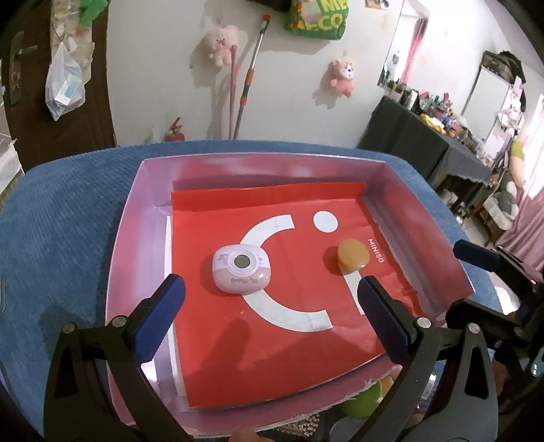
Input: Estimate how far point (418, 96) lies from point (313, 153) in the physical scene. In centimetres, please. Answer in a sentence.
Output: The 3D distance between point (313, 153) and point (418, 96) comes to 143.7 cm.
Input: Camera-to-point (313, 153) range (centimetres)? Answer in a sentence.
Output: The depth at point (313, 153) is 37.6 cm.
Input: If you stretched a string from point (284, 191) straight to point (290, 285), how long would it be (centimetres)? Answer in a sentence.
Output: The direct distance between point (284, 191) and point (290, 285) works out to 11.1 cm.
